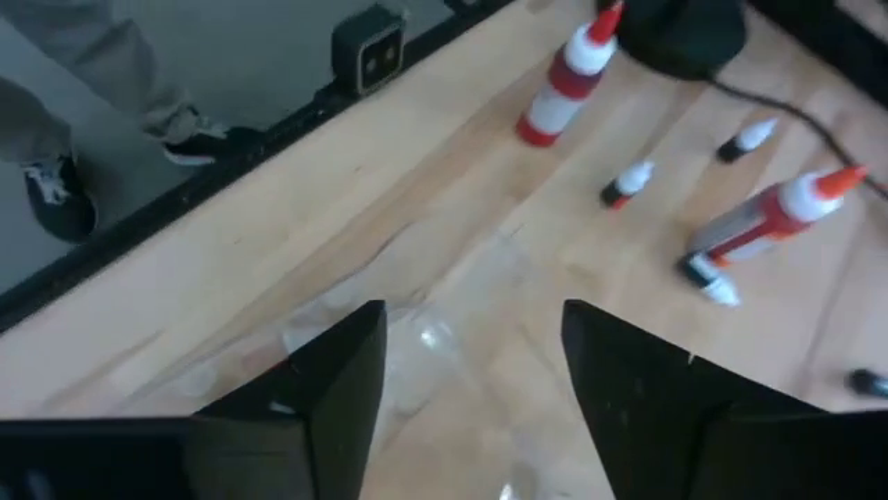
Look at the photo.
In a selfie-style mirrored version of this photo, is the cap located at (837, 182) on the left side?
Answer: yes
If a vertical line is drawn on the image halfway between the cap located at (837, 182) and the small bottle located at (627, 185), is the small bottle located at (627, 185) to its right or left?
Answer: left
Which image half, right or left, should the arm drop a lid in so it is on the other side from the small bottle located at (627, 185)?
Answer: left
